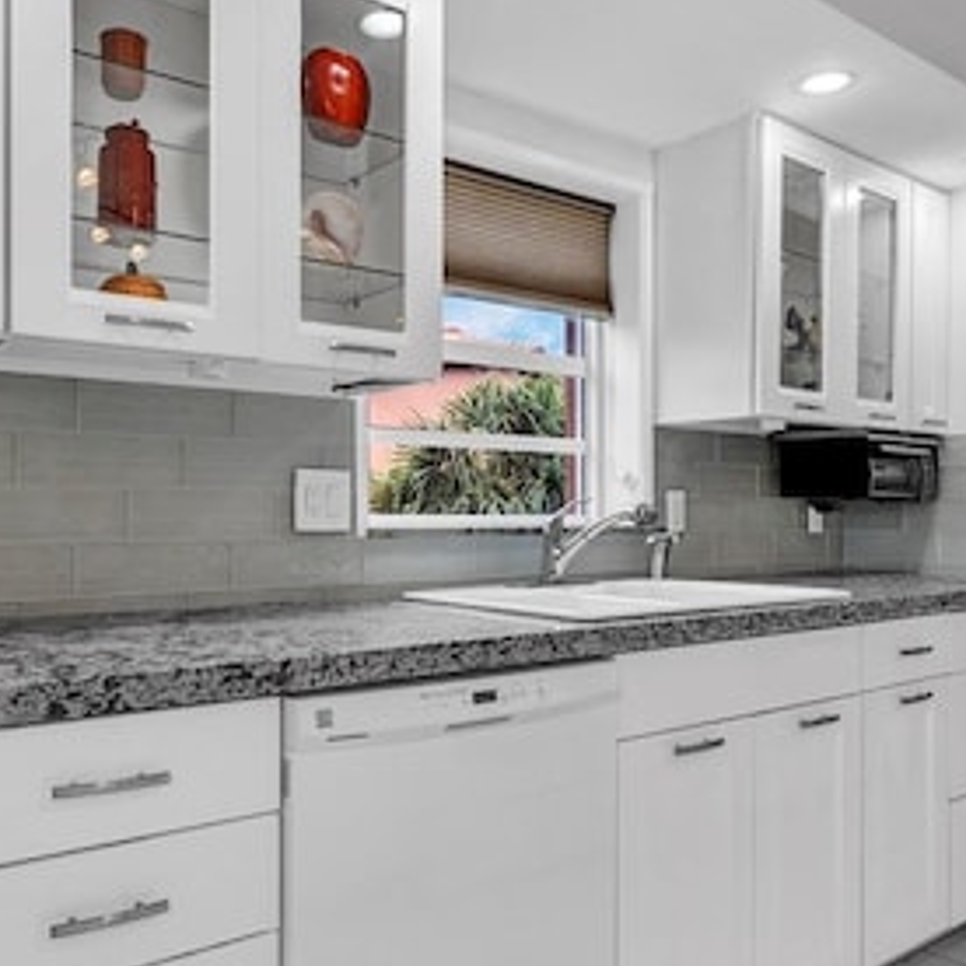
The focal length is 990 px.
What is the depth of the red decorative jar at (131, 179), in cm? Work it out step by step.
Edge pixels: (133, 120), (131, 234)
Real size ≈ 18.3 cm
Size in the image = √((133 − 131)² + (234 − 120)²) = 114 px
Distance from the camera = focal length × real size ÷ size in the image = 990 × 18.3 ÷ 114 = 158.9 cm
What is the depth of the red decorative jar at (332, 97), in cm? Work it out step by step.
Edge pixels: (334, 47), (334, 145)
Real size ≈ 17.8 cm
Size in the image = 145 − 47 = 98 px
Distance from the camera = focal length × real size ÷ size in the image = 990 × 17.8 ÷ 98 = 179.8 cm
